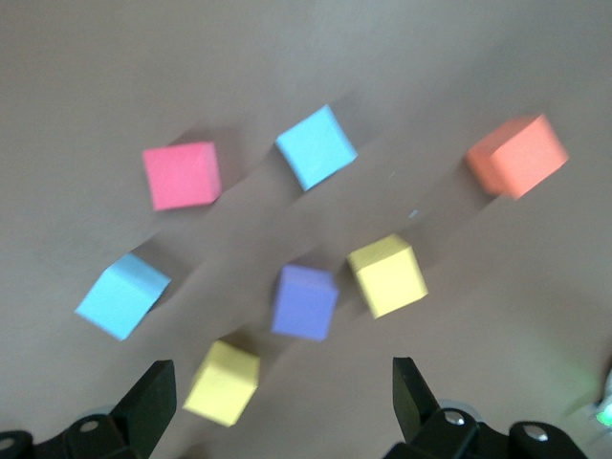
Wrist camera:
To make more packing room between the gripper and the yellow cube @ (385, 267), which direction should the yellow cube @ (385, 267) be pushed, as seen from the camera, left or right?
Right.
If the image were flipped left-to-right, on which side of the yellow cube @ (385, 267) would the yellow block @ (226, 380) be, right or left?
Right.
Cutting a strip off one side of this photo to lose the light blue cube @ (316, 147) but keep the pink block @ (182, 171), which side should I cut, right or left?
Right.
Tap the purple block @ (307, 294) on its side farthest from the pink block @ (182, 171). Does it scoot left or right as the camera sees it?
Left.
